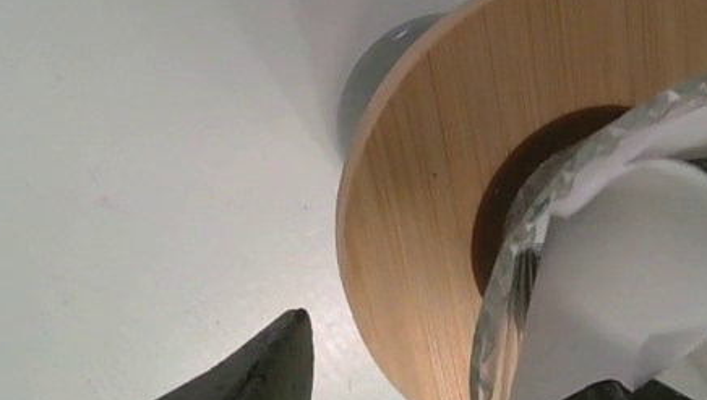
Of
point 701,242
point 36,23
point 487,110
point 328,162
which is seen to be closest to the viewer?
point 701,242

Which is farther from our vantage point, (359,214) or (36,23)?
(36,23)

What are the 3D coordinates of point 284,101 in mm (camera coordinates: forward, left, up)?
(282, 26, 38)

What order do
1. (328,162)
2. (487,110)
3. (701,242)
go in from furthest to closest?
(328,162)
(487,110)
(701,242)

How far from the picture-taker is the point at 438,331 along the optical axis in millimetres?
161

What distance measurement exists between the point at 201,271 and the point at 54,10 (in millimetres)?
111

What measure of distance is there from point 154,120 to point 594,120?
0.180 meters

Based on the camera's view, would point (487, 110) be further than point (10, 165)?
No

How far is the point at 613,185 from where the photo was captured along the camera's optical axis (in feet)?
0.321

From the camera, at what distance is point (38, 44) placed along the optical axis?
0.862 ft

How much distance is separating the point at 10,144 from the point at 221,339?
112 mm

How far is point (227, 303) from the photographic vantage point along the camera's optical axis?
30.3 centimetres

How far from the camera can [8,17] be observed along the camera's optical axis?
0.848ft

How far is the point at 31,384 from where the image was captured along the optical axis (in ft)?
0.983

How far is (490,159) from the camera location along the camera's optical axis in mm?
150

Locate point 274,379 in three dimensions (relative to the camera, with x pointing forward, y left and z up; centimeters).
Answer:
(10.9, 1.2, -2.8)

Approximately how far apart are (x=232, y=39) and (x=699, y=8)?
0.570 ft

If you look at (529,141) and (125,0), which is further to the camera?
(125,0)

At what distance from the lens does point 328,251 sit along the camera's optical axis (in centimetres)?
30.4

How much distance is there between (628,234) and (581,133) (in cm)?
6.1

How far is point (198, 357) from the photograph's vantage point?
0.308 metres

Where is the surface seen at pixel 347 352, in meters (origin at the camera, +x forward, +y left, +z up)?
(0.320, 0.002, -0.071)

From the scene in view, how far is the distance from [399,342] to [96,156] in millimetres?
166
